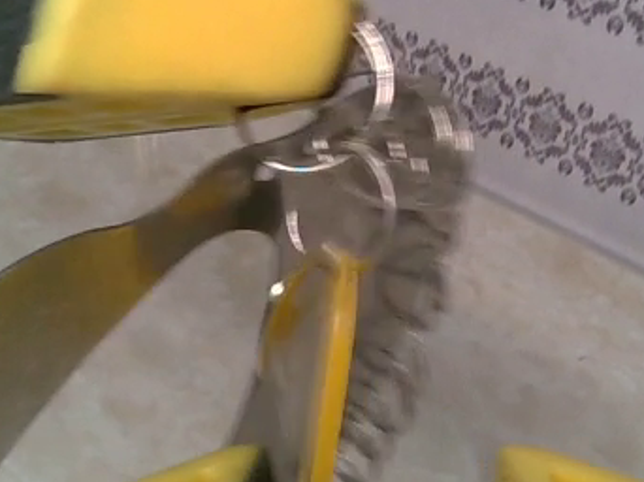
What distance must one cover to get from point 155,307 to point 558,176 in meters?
0.36

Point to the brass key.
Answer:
(322,385)

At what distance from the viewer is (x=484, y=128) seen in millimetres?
676

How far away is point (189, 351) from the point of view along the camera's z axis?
0.48 metres

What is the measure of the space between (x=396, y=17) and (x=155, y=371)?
404 mm

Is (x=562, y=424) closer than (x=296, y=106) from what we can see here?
No

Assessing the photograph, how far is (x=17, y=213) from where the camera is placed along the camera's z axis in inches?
22.71

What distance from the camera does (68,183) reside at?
61.5 centimetres

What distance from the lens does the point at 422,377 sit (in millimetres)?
485

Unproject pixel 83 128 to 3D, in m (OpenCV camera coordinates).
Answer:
(-0.038, -0.018, 0.120)

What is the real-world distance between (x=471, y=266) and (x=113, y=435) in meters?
0.29

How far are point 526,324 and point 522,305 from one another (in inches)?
0.82

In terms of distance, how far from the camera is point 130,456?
41.9 cm

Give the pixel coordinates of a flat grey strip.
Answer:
(2,366)

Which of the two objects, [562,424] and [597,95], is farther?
[597,95]

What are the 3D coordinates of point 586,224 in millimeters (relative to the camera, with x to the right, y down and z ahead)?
(236, -14, 645)

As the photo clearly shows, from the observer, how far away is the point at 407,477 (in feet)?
1.39

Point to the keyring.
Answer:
[341,149]

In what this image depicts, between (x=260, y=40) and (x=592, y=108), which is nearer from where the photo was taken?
(x=260, y=40)

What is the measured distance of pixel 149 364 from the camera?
47.3cm
